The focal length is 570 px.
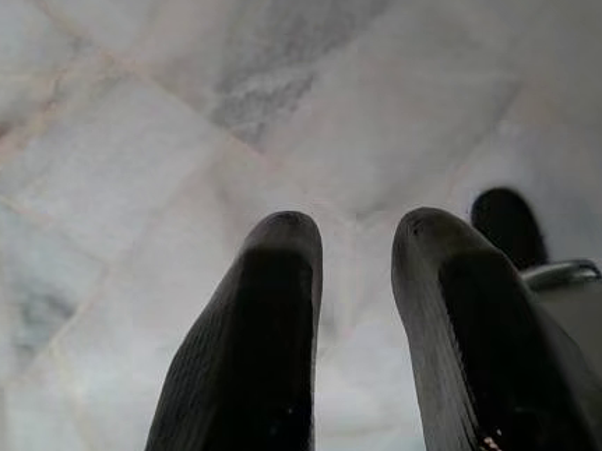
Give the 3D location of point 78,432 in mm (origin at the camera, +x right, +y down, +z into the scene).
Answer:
(-296, 275, 782)

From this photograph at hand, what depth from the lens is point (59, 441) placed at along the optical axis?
31.14 inches

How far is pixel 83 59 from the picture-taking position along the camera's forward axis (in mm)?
744

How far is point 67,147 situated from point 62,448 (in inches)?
16.02

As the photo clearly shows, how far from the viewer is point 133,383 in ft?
2.482

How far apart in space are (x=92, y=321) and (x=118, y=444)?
0.542ft

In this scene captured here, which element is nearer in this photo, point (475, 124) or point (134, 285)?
point (475, 124)

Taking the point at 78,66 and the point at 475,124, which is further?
the point at 78,66

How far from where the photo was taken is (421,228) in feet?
0.330

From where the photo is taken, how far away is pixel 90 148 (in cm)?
74.6

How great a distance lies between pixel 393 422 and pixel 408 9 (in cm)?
49.4

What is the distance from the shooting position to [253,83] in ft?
2.288

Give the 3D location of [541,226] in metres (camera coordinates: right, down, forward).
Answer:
(0.279, 0.001, 0.649)

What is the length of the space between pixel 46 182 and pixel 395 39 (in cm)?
49.1

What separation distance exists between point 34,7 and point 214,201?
1.229ft

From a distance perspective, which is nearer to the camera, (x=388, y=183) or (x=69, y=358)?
(x=388, y=183)

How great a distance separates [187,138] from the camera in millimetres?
718

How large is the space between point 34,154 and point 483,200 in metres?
0.583

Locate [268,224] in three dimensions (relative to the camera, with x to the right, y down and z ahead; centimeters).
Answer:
(-0.6, 0.0, 11.3)

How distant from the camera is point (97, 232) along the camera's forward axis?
750mm

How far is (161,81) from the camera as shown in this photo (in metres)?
0.720
